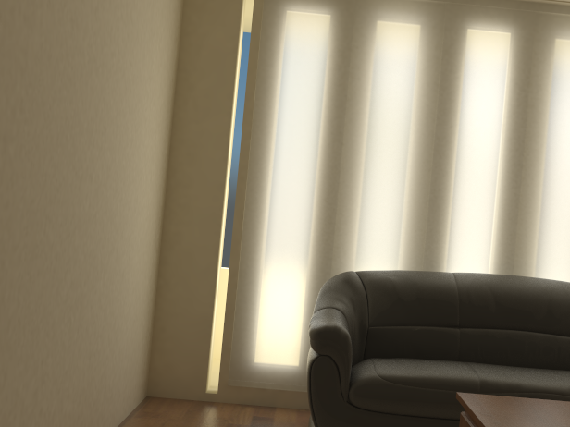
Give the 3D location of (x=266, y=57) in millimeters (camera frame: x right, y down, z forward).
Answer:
(-112, -939, 4966)

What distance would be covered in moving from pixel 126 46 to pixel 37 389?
5.19 feet

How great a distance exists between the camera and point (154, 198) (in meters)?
4.69

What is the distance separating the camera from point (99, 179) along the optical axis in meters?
3.47

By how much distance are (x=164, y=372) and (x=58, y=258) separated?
2117 mm

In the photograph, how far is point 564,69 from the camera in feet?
16.1

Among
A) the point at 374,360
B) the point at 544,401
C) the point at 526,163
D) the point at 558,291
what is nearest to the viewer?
the point at 544,401

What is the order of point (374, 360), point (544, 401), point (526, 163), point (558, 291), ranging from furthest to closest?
point (526, 163) > point (558, 291) > point (374, 360) > point (544, 401)

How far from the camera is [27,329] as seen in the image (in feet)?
9.04

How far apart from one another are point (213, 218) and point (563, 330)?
214 centimetres

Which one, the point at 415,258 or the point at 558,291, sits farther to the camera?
the point at 415,258

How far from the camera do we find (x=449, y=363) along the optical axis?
13.6 ft

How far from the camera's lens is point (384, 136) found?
493cm

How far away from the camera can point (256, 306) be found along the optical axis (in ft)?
16.2

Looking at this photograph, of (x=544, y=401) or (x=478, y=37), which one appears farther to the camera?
(x=478, y=37)

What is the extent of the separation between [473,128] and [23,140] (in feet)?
10.0

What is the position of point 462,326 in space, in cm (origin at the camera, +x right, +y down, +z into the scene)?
(98, 63, 448)

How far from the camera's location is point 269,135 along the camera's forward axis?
16.3ft

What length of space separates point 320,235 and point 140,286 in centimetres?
112

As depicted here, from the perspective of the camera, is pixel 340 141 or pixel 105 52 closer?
pixel 105 52

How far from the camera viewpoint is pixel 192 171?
16.4ft

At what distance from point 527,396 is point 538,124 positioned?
5.94 ft

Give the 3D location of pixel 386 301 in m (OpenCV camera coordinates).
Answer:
(0.56, 0.49, 4.53)
